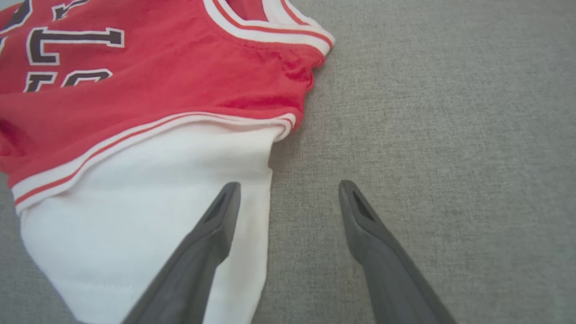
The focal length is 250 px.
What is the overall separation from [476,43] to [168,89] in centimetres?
18.9

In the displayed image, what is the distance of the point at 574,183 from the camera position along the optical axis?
95 millimetres

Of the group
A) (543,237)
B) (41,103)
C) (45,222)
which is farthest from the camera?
(41,103)

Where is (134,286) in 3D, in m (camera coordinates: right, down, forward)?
(-0.069, 0.056, 0.107)

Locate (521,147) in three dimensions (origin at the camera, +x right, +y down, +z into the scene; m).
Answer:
(0.109, -0.007, 0.108)

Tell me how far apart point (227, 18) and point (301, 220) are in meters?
0.15

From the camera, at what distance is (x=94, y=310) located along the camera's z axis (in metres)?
0.10

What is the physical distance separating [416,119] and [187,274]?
0.12 metres

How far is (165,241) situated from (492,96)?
0.18 metres

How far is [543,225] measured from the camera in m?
0.09

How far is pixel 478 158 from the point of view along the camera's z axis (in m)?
0.11

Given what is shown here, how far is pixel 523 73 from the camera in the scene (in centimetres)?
12.9

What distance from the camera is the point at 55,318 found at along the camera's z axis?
0.11 meters

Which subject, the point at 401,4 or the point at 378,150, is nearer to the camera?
the point at 378,150

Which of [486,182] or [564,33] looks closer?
[486,182]

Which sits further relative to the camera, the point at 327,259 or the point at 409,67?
the point at 409,67

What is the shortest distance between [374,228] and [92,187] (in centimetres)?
13.6

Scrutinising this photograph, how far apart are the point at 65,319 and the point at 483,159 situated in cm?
21.0

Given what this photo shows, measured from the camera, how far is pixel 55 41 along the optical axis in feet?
0.57

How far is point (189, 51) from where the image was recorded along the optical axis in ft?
0.56

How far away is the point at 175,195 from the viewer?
122mm

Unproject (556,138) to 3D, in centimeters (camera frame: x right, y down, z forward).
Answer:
(12.7, -1.1, 10.7)

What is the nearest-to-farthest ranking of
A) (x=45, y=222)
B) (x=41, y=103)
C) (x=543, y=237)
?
(x=543, y=237), (x=45, y=222), (x=41, y=103)
